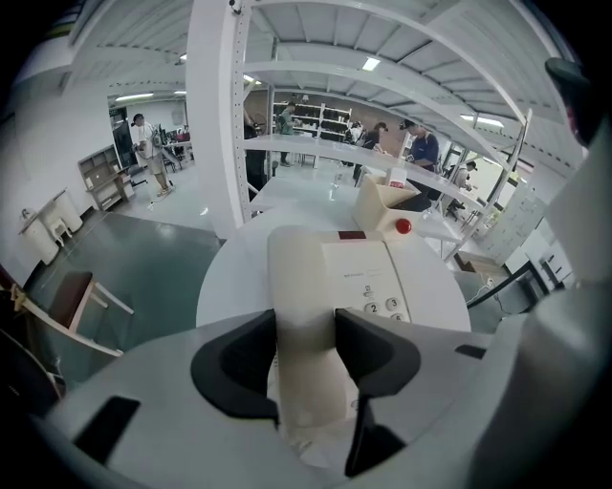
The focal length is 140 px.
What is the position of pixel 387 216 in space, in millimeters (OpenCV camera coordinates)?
(150, -46, 239)

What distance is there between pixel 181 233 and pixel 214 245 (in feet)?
1.661

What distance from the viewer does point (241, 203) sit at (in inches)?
39.84

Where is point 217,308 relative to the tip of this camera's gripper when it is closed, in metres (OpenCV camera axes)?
(-0.121, 0.033, 0.050)

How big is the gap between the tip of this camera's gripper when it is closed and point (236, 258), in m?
0.164

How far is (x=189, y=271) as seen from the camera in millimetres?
921

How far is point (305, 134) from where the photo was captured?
4.637 metres

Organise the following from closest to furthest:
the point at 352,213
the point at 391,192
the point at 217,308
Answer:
the point at 217,308 → the point at 391,192 → the point at 352,213

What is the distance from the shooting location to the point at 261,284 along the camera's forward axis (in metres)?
0.196

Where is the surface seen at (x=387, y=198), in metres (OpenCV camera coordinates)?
(0.173, -0.091, 0.270)

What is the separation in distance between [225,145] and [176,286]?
3.279 feet

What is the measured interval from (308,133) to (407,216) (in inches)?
233.00

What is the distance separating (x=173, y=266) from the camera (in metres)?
0.926

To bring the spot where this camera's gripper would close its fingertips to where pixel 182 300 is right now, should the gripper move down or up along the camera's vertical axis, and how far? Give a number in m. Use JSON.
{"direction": "down", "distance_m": 0.340}

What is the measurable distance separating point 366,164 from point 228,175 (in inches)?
32.10

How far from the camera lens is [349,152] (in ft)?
2.347

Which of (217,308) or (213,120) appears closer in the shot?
(217,308)

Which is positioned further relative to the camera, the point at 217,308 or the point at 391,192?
the point at 391,192

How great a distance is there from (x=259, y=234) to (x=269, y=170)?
1343 millimetres

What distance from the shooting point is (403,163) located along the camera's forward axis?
3.065ft

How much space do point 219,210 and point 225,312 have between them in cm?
97.0

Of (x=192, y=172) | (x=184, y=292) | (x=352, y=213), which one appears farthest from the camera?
(x=192, y=172)

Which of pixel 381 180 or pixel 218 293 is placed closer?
pixel 218 293

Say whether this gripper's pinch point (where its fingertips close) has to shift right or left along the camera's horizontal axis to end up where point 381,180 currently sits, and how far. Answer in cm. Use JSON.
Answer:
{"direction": "right", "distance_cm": 16.4}

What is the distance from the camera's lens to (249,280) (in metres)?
0.197

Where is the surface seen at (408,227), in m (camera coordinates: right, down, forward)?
(0.197, -0.026, 0.238)

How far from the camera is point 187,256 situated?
3.369 ft
